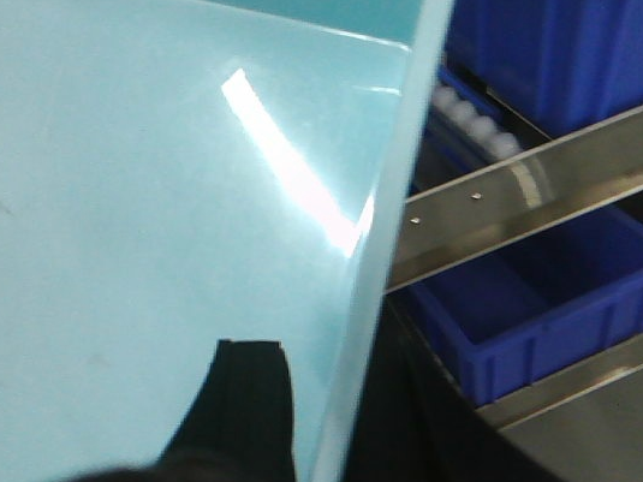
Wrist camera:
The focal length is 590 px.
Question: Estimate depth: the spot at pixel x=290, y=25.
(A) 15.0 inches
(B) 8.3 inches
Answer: B

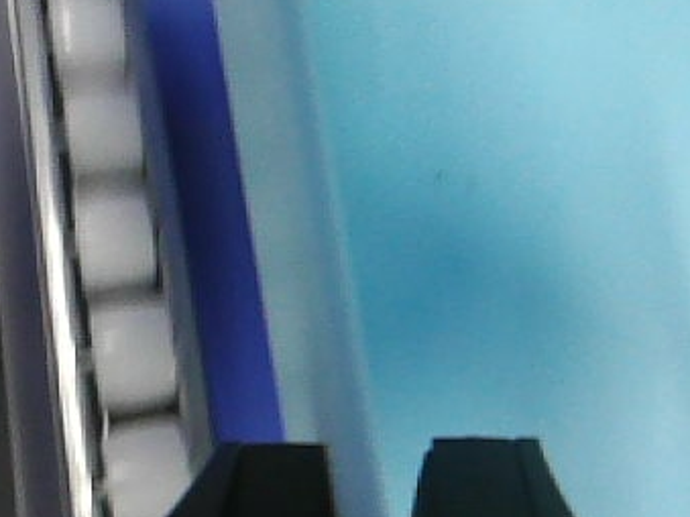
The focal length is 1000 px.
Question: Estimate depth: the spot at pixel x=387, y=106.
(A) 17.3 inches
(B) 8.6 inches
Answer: B

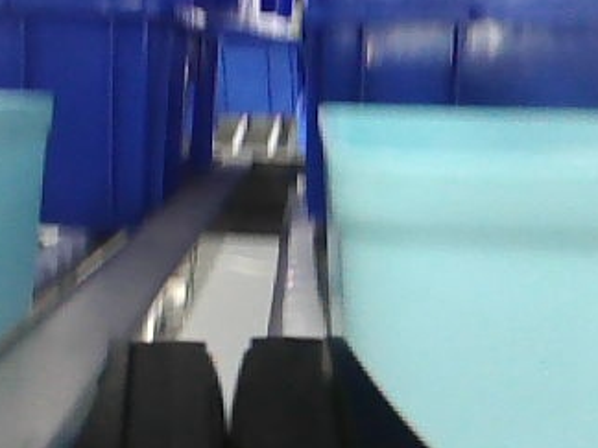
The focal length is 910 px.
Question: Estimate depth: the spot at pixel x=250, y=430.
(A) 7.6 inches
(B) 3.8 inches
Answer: B

